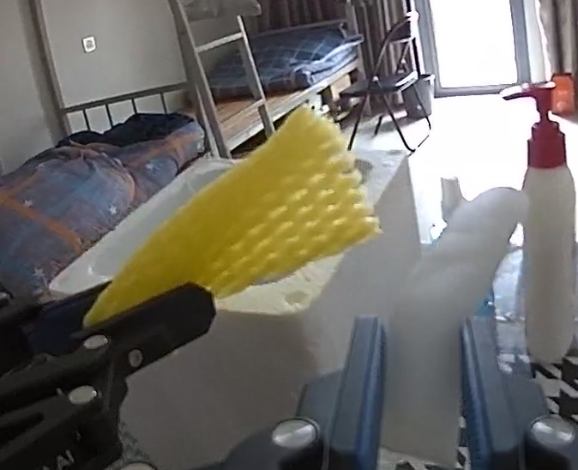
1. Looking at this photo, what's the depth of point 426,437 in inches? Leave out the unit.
4.6
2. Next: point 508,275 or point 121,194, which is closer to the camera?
point 508,275
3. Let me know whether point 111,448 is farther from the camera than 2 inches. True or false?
True.
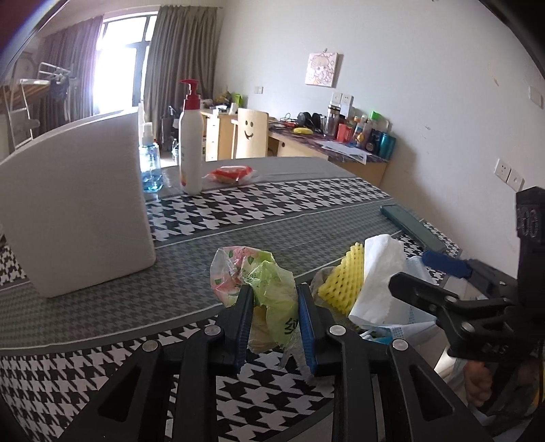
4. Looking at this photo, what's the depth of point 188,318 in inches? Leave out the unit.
6.6
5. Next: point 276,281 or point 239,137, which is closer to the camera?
point 276,281
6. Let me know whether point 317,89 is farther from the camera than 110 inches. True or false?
False.
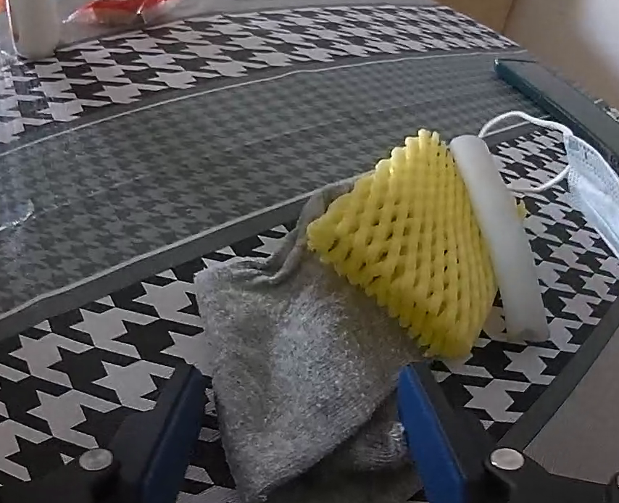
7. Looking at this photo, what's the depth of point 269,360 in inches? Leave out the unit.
5.0
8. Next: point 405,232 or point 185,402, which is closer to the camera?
point 185,402
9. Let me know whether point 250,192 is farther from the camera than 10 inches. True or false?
False.
